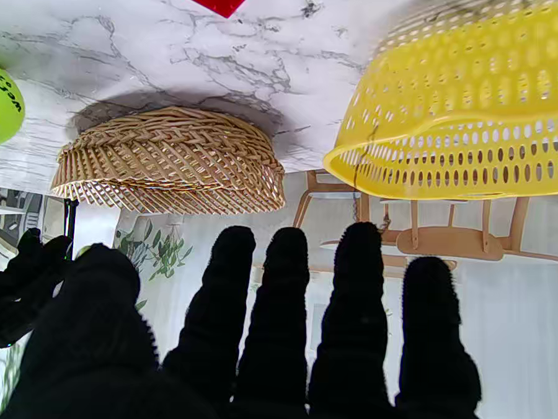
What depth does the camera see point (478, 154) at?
0.278 m
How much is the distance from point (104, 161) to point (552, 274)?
0.709 m
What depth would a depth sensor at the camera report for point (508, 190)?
0.267 m
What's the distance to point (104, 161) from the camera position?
0.297 m
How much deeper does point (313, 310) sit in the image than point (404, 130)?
0.552 m
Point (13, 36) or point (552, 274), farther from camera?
point (552, 274)
